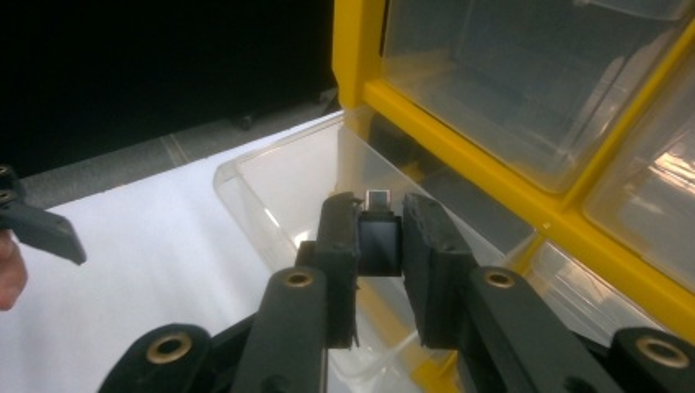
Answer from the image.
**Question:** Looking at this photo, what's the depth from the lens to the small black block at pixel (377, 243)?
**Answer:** 9.8 cm

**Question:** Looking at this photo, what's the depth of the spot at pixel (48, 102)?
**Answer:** 107.0 cm

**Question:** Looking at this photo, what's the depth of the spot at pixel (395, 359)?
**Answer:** 9.5 cm

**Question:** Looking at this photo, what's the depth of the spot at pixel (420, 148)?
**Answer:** 19.8 cm

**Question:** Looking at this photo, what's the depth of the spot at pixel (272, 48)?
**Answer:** 130.7 cm

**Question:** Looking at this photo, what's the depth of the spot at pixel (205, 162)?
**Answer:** 45.8 cm

